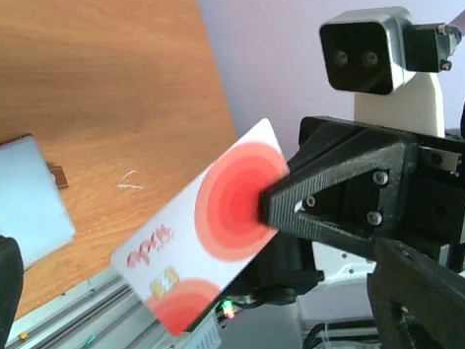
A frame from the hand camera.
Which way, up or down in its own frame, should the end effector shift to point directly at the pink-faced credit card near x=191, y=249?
down
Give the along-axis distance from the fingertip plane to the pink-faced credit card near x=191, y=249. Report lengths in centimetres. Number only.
5
